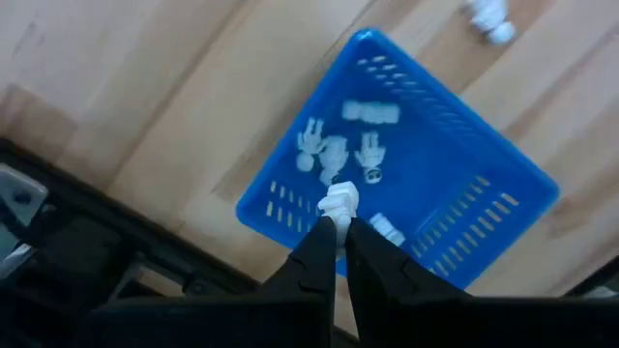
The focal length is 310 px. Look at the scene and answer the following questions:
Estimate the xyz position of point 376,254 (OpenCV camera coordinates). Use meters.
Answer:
(0.016, 0.019, 0.076)

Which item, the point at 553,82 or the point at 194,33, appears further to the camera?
the point at 553,82

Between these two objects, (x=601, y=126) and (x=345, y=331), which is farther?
(x=345, y=331)

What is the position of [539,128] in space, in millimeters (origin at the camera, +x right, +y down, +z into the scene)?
(164, -35, 224)

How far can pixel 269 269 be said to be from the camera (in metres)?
0.248

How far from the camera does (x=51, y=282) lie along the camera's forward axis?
0.155 meters

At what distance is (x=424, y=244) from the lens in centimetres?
23.5

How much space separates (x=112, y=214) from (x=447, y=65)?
0.232 metres

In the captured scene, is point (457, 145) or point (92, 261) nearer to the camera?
point (92, 261)

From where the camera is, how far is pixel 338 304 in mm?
272

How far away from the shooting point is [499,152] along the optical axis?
0.170 meters

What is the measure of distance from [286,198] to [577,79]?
0.215m

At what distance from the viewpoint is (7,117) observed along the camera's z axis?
18.3 cm

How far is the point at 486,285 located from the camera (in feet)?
0.928

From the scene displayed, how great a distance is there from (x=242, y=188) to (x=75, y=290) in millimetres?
107

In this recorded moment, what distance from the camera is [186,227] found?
225 millimetres

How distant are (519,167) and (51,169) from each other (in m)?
0.277

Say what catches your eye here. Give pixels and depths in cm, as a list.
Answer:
- tiny white Halloween decoration (338, 199): 11.5 cm
- blue tray (455, 207): 22.7 cm
